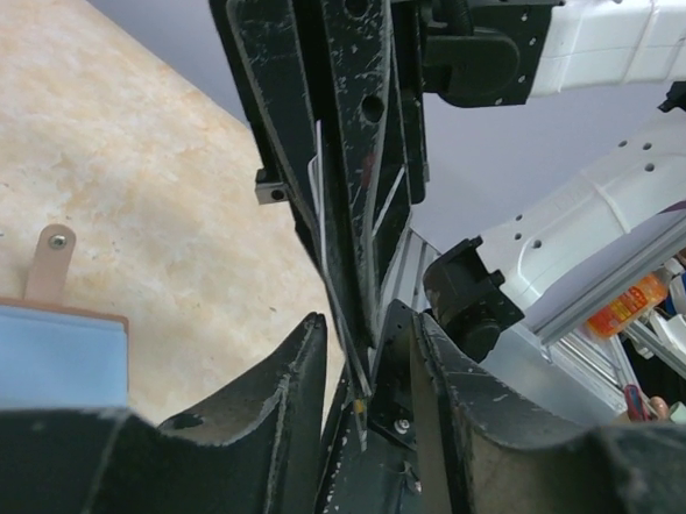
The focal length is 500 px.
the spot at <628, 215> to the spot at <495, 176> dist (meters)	0.351
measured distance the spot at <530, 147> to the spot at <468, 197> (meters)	0.114
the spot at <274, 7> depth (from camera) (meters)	0.162
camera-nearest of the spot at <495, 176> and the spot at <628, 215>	spot at <628, 215>
